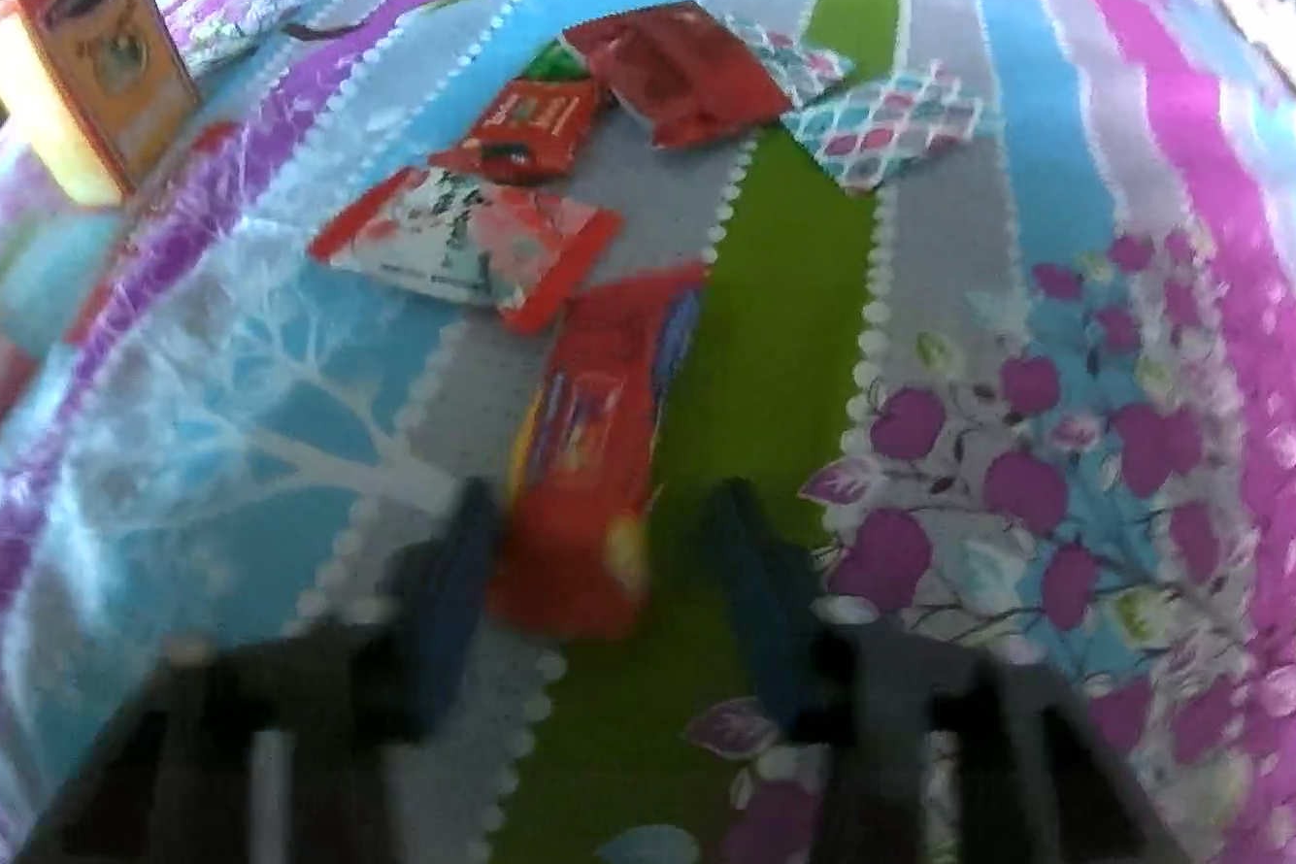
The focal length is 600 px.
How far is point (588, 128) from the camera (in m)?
0.200
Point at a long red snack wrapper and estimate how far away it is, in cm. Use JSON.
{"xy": [596, 446], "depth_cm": 11.4}
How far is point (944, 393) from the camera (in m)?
0.128
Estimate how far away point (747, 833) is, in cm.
8.4
